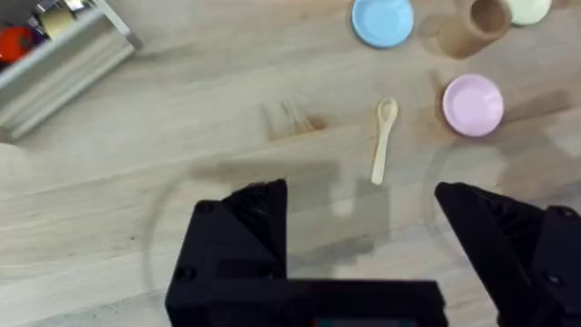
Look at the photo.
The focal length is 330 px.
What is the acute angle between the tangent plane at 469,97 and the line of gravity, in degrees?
~88°.

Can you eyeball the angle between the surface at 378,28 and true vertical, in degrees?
~87°.

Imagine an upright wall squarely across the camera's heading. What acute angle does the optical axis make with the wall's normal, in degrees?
~82°.

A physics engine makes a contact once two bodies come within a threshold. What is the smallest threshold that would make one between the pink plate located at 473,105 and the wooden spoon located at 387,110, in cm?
~5.5 cm.

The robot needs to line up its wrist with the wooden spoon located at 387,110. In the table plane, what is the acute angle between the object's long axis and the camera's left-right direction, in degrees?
~75°.

